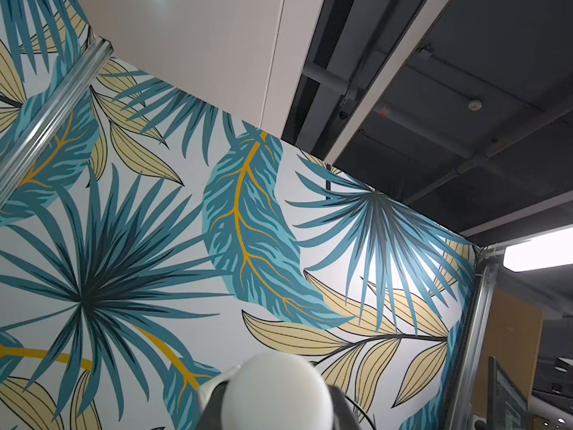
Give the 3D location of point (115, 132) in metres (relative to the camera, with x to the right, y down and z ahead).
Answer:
(-0.384, -0.172, 0.741)

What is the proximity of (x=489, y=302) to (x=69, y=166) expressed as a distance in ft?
3.170

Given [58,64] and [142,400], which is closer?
[142,400]

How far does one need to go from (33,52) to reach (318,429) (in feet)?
2.673

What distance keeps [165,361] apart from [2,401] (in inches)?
11.10

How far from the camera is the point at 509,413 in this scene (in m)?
0.656

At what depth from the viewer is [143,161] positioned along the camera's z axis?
0.735m

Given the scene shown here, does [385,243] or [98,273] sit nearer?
[98,273]

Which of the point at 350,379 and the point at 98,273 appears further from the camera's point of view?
the point at 350,379

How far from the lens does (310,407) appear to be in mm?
71

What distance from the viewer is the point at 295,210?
2.525 feet

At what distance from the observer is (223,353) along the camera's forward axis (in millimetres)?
672

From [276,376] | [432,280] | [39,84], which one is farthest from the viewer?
[432,280]

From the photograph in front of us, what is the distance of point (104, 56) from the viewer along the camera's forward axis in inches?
30.42

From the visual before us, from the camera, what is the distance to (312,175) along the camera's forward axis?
79.8 centimetres

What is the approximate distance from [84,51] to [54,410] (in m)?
0.695

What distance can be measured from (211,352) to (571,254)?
683 millimetres

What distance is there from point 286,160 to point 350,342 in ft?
1.318

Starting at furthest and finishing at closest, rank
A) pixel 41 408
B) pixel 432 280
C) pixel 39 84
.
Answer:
1. pixel 432 280
2. pixel 39 84
3. pixel 41 408

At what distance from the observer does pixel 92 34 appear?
0.751 meters

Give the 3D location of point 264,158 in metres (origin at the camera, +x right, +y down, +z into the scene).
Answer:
(-0.054, -0.123, 0.786)

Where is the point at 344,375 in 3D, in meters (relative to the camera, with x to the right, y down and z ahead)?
(0.118, 0.307, 0.707)

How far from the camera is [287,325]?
70.7cm
